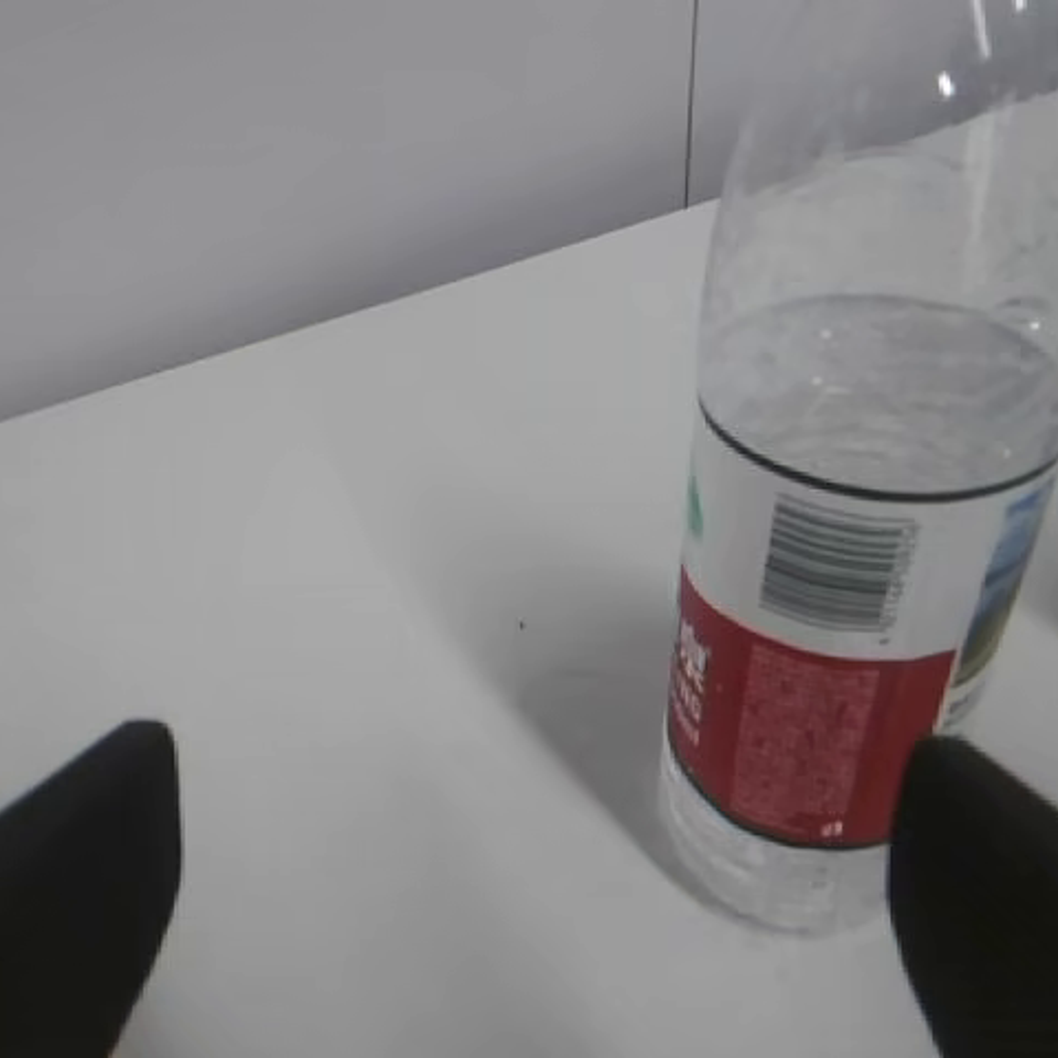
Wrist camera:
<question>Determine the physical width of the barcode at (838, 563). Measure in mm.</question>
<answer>21 millimetres wide.</answer>
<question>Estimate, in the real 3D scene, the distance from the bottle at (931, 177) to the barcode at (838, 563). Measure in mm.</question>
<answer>Roughly 60 millimetres.</answer>
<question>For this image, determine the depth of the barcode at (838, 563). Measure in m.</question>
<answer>It's 0.175 metres away.</answer>
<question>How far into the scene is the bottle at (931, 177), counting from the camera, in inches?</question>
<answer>About 6.3 inches.</answer>
